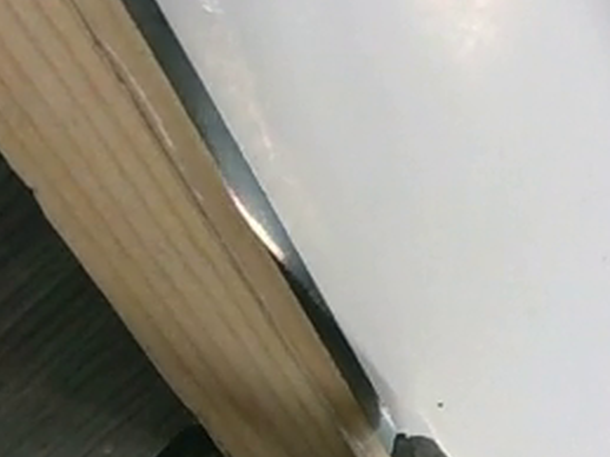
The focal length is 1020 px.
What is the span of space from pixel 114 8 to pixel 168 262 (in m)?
0.031

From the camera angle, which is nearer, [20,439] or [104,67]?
[104,67]

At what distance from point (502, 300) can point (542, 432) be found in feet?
0.101

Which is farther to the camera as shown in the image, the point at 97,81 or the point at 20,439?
the point at 20,439

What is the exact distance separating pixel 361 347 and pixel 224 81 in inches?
1.93

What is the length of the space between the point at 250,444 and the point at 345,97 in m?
0.050

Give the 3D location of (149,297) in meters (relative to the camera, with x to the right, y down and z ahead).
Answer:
(-0.019, 0.009, 0.128)

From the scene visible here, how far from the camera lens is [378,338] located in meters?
0.160

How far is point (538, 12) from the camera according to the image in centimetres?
14.7

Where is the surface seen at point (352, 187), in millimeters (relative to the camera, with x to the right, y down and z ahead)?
(7, -6, 149)

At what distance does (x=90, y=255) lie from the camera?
0.407 ft

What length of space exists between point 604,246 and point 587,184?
0.013 meters

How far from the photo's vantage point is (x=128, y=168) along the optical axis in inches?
4.67

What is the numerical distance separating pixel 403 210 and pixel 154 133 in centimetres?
4.9

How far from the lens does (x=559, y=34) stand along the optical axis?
150 mm

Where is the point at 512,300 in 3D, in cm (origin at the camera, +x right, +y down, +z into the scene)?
(3.4, 1.2, 16.8)

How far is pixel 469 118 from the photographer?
15.1 centimetres

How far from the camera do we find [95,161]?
118mm

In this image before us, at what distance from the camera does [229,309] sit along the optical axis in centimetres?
13.0

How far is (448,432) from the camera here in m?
0.174
